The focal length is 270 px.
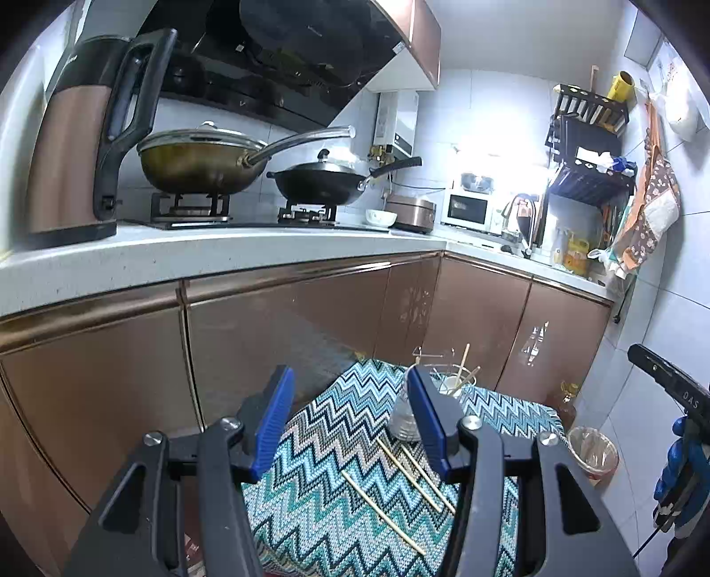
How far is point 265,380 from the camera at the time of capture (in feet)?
1.419

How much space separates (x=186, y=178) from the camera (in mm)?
424

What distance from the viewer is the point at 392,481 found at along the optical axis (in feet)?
1.190

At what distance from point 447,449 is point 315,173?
76.7 centimetres

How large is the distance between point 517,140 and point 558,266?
85.9 cm

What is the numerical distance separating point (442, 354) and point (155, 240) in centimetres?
132.4

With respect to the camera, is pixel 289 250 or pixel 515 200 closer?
pixel 289 250

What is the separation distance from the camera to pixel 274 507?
0.940 feet

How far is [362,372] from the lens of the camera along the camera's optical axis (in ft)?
2.231

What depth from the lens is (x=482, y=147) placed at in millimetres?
1461

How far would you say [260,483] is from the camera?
31.8 cm

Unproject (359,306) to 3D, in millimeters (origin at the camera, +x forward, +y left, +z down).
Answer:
(647, -21, 17)

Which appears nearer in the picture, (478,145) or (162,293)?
(162,293)

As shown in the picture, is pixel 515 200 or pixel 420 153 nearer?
pixel 515 200

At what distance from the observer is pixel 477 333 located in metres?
1.197

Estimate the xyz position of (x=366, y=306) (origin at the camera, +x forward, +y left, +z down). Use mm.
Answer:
(679, -39, 18)

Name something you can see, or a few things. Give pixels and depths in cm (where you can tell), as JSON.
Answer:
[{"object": "kettle", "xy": [76, 151]}, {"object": "holder", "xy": [444, 400], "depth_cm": 8.9}]

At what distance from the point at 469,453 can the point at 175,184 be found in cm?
59.7
